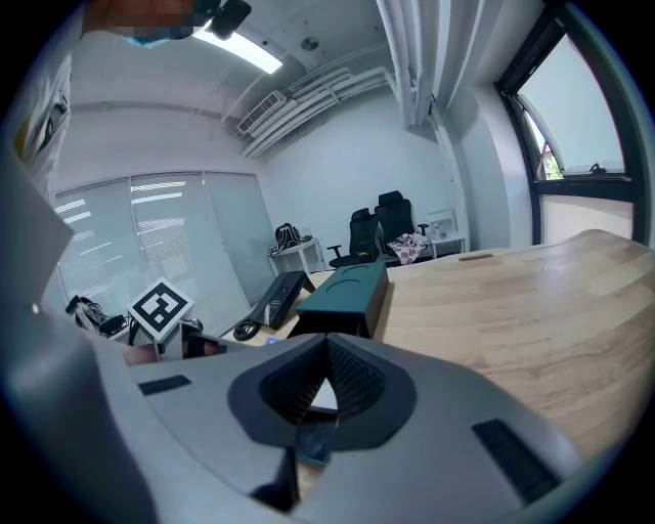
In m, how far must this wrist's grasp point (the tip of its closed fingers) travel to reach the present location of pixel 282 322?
0.34

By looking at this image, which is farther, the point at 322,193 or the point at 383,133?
the point at 322,193

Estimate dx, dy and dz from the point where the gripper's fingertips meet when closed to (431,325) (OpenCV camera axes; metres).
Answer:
(0.192, 0.068, 0.127)

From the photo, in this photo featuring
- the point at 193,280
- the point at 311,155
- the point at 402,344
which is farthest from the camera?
the point at 311,155

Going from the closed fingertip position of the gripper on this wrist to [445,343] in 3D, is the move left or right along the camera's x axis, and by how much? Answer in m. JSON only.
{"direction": "right", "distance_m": 0.190}

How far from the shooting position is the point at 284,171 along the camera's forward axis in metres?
2.71

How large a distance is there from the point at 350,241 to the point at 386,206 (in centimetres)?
73.0

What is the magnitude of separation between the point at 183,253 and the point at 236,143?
233.5 cm

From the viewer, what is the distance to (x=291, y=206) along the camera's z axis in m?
2.85

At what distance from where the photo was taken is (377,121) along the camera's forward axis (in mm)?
1807

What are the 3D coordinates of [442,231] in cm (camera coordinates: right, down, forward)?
(137.5, -31.9, 158.9)

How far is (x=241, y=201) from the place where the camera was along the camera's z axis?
8.149 feet

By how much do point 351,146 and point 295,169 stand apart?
1.10m

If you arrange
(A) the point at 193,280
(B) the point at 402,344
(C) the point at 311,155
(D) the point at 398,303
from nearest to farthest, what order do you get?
1. (B) the point at 402,344
2. (D) the point at 398,303
3. (A) the point at 193,280
4. (C) the point at 311,155

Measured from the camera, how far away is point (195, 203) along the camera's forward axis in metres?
1.82

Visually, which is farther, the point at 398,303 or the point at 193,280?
the point at 193,280

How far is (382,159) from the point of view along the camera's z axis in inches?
77.78

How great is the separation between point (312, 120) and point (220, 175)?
1.88 metres

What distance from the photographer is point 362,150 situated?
2047 mm

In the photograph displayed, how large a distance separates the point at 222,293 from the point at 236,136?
3024mm

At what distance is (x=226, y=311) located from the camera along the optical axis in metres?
2.06

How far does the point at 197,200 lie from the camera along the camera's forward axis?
1826 millimetres

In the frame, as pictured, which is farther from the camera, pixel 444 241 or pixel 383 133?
pixel 383 133

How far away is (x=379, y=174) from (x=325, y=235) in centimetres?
133.4

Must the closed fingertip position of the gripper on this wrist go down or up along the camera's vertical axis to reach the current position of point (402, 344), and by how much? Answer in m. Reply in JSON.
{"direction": "down", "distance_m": 0.089}

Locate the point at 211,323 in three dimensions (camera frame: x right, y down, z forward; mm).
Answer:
(-1683, 949, 1825)

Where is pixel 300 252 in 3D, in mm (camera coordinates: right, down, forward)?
(-432, -97, 2406)
